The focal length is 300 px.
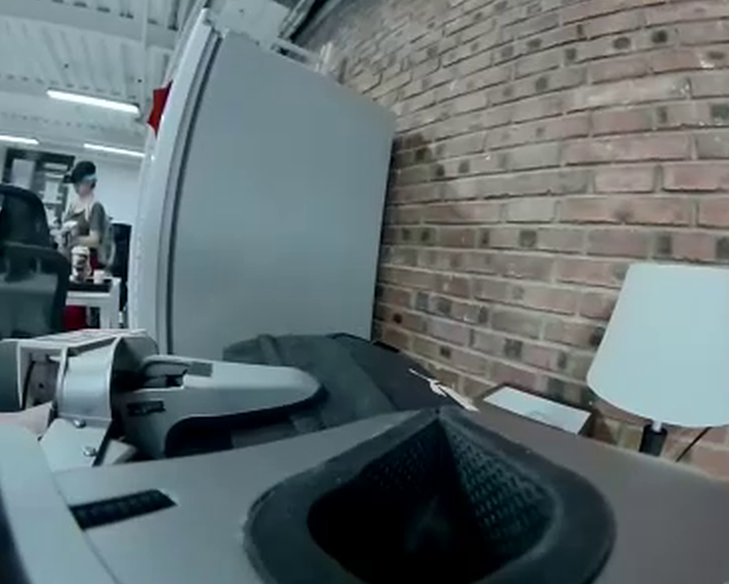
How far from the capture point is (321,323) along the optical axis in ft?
2.517

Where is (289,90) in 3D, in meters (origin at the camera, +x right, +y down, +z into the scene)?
(-0.188, -0.442, 0.602)

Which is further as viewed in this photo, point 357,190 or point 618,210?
point 357,190

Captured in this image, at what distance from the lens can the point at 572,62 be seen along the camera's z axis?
0.423m

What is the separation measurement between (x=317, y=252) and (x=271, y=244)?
0.114 meters

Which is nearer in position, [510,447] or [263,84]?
[510,447]

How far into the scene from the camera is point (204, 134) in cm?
53.1

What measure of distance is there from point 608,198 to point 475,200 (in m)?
0.305

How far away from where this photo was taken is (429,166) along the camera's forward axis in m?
0.768

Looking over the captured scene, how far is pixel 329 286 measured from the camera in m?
0.764

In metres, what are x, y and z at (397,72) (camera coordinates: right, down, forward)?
(0.082, -0.765, 0.894)

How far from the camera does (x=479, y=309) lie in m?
0.647

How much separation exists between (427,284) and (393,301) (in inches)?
5.73

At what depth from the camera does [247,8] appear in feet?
4.988

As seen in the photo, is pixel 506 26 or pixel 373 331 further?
pixel 373 331

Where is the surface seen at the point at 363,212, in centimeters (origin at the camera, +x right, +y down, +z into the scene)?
(-0.7, -20.9, 78.3)

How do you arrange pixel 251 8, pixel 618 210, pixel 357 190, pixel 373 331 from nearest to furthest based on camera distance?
pixel 618 210
pixel 357 190
pixel 373 331
pixel 251 8

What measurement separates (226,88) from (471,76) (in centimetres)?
59.8

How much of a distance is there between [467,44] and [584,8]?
0.342 meters

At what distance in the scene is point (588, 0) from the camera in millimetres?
362

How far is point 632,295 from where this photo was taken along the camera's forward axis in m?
0.273

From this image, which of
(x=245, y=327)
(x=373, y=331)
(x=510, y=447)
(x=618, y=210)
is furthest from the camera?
(x=373, y=331)

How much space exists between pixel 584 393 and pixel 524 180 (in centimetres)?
45.2
